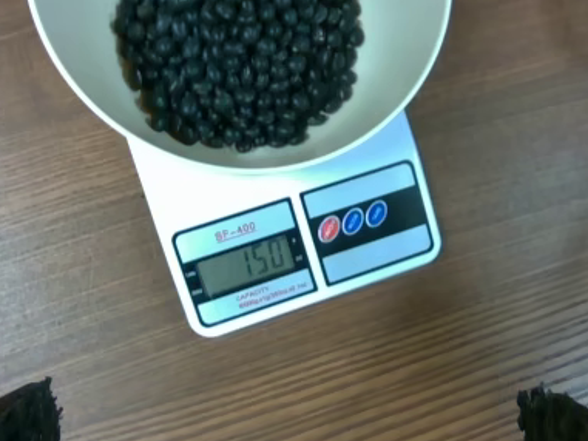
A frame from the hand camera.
What's the camera depth reading for point (125, 84)? 24.3 centimeters.
Give me the range from the camera to point (584, 398). 31.9 centimeters.
What's the range from the camera to point (448, 327)? 31.0 centimeters.
Any idea how far point (448, 327) is from point (584, 398)? 10.6 centimeters.
how far away is point (128, 340) from the camera in this shot 28.8 centimeters.
What depth would a depth sensor at the camera report for point (13, 37)? 28.7 centimeters.
Find the distance between point (121, 208) and the camera. 29.0 centimeters.
